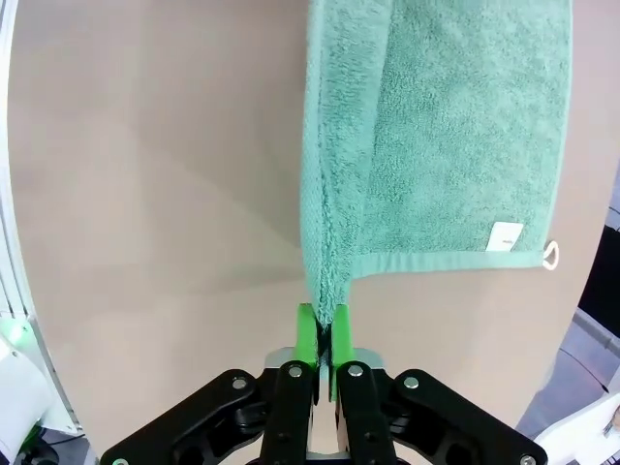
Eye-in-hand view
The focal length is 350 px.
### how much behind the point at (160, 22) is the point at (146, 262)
Around 5.6 centimeters

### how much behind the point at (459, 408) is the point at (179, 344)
Around 18.3 centimeters

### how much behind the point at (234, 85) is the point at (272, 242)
Around 4.3 centimeters

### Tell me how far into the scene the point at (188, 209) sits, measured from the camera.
Around 23.2 centimeters

